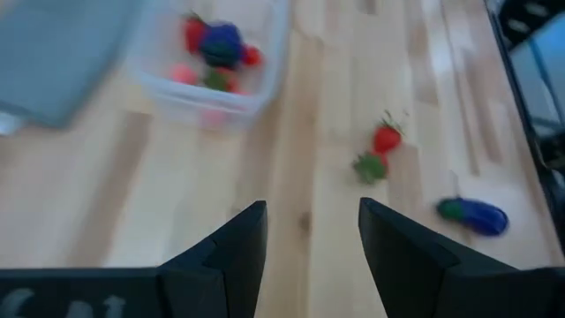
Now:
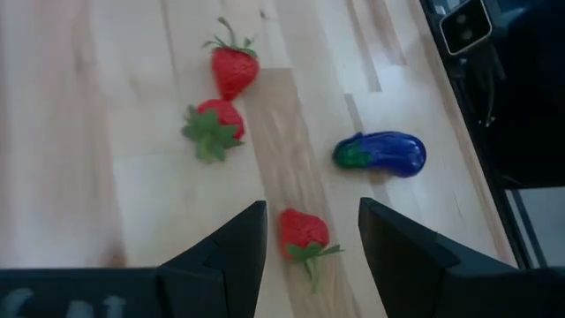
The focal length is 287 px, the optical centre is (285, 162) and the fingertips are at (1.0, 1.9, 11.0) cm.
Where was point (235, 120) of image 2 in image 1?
[385, 164]
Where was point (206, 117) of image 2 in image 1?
[371, 159]
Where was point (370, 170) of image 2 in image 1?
[463, 224]
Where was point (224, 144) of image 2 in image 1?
[375, 175]
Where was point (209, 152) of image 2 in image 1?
[365, 179]
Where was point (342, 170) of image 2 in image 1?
[442, 217]
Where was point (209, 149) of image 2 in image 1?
[365, 178]
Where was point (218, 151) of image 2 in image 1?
[369, 180]
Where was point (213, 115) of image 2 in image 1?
[372, 158]
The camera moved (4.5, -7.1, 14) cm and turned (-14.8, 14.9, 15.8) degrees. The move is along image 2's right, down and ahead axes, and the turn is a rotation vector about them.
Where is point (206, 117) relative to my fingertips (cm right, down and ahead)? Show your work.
In image 1: (371, 159)
Lens distortion: small
With the camera's turn undone = (371, 159) rotated by (14.8, -14.9, -15.8) degrees = (282, 72)
Shift in x = 282 - 206 = 76 px
Pixels from centre = 282 - 285 = -3 px
Depth = (focal length * move right - pixels from centre * move ahead) / shift = (287 * 4.5 - (-3) * 14) / 76 = (1291.5 - (-42)) / 76 = 1333.5 / 76 = 17.5 cm
Right of the camera = (x - centre x) * depth / focal length = (206 - 285) * 17.5 / 287 = -4.8 cm
Down from the camera = (y - centre y) * depth / focal length = (117 - 162) * 17.5 / 287 = -2.7 cm
From the fingertips = (right, down, depth) - fingertips = (-4.8, -2.7, 17.5) - (1.0, 1.9, 11.0) = (-5.8, -4.6, 6.5) cm
Would closing now pinch that exact spot? no
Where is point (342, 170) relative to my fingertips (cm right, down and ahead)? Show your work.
In image 1: (442, 217)
Lens distortion: small
With the camera's turn undone = (442, 217) rotated by (14.8, -14.9, -15.8) degrees = (354, 110)
Shift in y = 110 - 170 = -60 px
Pixels from centre = 110 - 162 = -52 px
Depth = (focal length * move down - pixels from centre * move ahead) / shift = (287 * (-7.1) - (-52) * 14) / (-60) = (-2037.7 - (-728)) / (-60) = -1309.7 / (-60) = 21.8 cm
Right of the camera = (x - centre x) * depth / focal length = (342 - 285) * 21.8 / 287 = 4.3 cm
Down from the camera = (y - centre y) * depth / focal length = (170 - 162) * 21.8 / 287 = 0.6 cm
From the fingertips = (right, down, depth) - fingertips = (4.3, 0.6, 21.8) - (1.0, 1.9, 11.0) = (3.3, -1.3, 10.8) cm
Would closing now pinch that exact spot? no
